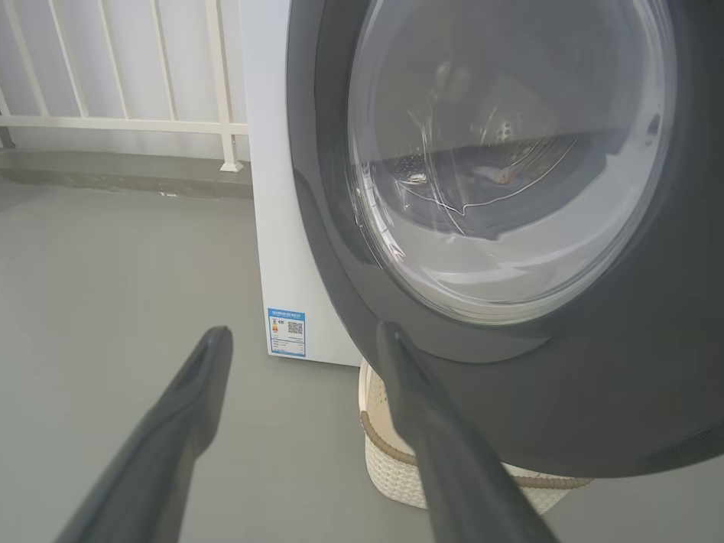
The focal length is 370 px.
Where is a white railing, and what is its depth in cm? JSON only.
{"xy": [115, 122], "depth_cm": 127.4}
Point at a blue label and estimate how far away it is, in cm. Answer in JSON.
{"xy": [287, 333], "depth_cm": 65.7}
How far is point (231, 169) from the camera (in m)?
1.31
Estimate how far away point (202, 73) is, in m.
1.13
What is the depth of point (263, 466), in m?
0.53
